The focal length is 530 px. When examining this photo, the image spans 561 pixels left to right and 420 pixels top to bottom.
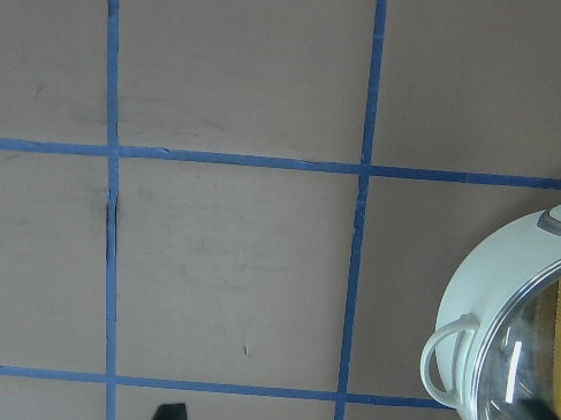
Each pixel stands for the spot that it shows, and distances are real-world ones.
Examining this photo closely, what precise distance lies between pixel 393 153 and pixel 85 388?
0.396 meters

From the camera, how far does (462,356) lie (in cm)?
41.1

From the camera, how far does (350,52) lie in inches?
19.08

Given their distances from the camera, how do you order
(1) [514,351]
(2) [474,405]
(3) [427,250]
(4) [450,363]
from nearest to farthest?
(2) [474,405]
(4) [450,363]
(1) [514,351]
(3) [427,250]

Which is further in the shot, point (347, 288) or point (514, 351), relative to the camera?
point (347, 288)

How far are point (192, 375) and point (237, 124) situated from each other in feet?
0.856

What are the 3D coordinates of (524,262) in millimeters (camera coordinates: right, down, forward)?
(187, 41, 399)

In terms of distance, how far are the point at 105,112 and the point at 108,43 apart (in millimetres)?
62

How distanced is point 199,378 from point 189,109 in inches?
10.70

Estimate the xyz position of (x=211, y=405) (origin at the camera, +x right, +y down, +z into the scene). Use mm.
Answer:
(-72, 205, 557)

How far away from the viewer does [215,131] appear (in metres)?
0.505

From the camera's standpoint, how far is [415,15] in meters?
0.475

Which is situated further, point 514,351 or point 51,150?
point 51,150

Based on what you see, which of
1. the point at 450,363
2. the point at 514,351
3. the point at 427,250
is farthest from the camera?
the point at 427,250

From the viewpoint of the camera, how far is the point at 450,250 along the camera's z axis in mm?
512

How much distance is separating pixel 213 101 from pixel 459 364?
12.37 inches

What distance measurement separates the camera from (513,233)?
45.2cm

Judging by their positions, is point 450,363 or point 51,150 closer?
point 450,363

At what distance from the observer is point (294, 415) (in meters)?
0.554

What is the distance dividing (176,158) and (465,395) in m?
0.328

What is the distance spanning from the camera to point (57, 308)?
21.54 inches

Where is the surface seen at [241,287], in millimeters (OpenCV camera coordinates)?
(-39, 77, 531)

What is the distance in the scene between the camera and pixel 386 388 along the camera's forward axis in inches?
21.34
